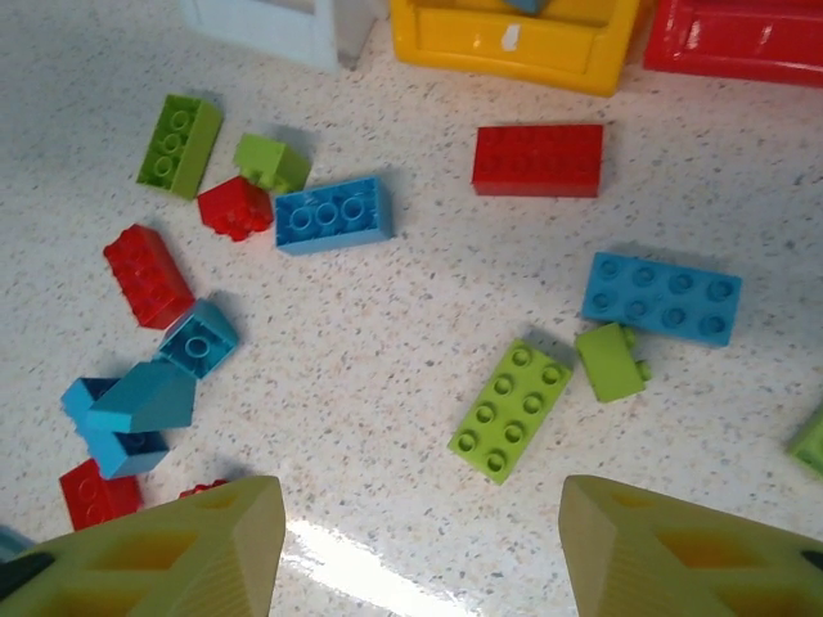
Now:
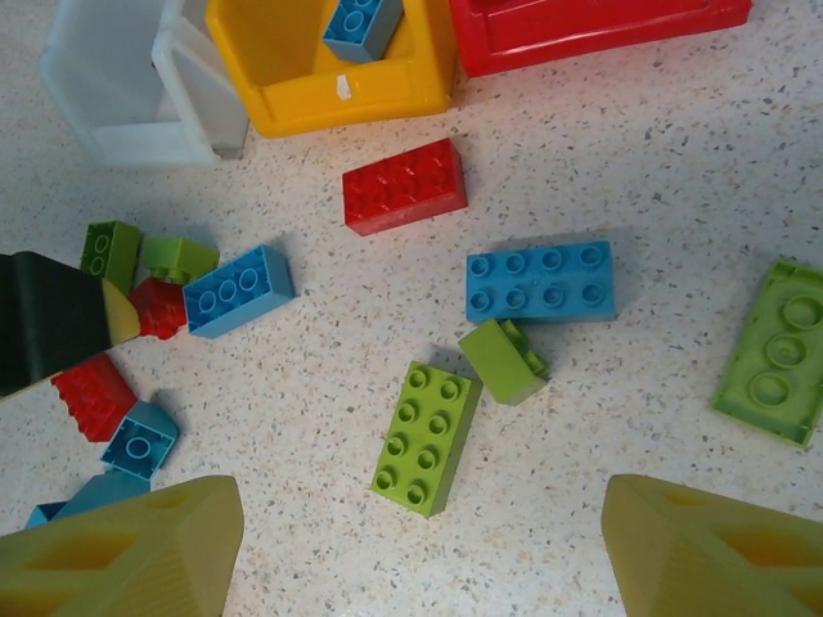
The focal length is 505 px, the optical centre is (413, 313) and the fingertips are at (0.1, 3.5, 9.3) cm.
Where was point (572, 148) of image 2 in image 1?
[719, 171]
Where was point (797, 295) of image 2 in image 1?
out of view
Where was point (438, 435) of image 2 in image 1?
[531, 414]
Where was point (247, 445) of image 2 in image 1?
[311, 370]
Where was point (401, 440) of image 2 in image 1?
[491, 410]
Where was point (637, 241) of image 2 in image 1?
[757, 281]
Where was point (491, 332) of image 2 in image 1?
[613, 336]
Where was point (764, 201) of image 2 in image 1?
out of view
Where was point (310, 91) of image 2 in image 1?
[472, 30]
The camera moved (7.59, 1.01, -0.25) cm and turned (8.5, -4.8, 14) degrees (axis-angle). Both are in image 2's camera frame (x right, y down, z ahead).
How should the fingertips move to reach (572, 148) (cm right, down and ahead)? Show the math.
In image 1: (719, 171)
Lens distortion: small
With the camera's turn undone = (719, 171) rotated by (-8.5, 4.8, -14) degrees = (729, 169)
Disparity in x = 729 - 572 = 157 px
Pixels from centre = 729 - 413 = 316 px
Depth = (focal length × move right - pixels from centre × move ahead) / disparity = (505 × 7.59 - 316 × (-0.25)) / 157 = (3832.95 - (-79)) / 157 = 3911.95 / 157 = 24.9 cm
Right of the camera = (x - centre x) × depth / focal length = (572 - 413) × 24.9 / 505 = 7.8 cm
Down from the camera = (y - centre y) × depth / focal length = (148 - 313) × 24.9 / 505 = -8.1 cm
From the fingertips = (right, down, depth) - fingertips = (7.8, -8.1, 24.9) - (0.1, 3.5, 9.3) = (7.7, -11.6, 15.6) cm
Between the fingers? no
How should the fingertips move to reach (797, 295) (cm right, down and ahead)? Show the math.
In image 1: out of view, so can't triangulate
Estimated depth ≈ 18.6 cm
Right of the camera ≈ 14.4 cm
Down from the camera ≈ -0.7 cm
From the fingertips = (right, down, depth) - fingertips = (14.4, -0.7, 18.6) - (0.1, 3.5, 9.3) = (14.3, -4.2, 9.3) cm
Between the fingers? no
